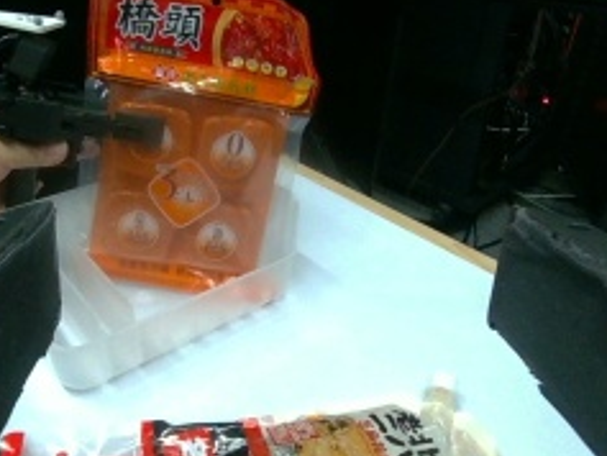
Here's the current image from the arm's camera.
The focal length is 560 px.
Of the surface at (229, 447) and the surface at (8, 318), the camera is closer to the surface at (8, 318).
When the surface at (170, 126) and the surface at (167, 426) are compared by camera distance, the farther is the surface at (170, 126).
distance from the surface at (367, 382) to the surface at (252, 37) is roughly twenty-eight centimetres
The surface at (139, 19) lies at roughly forty-two centimetres from the camera.
The z-distance from the camera to the surface at (252, 37) is forty-four centimetres.
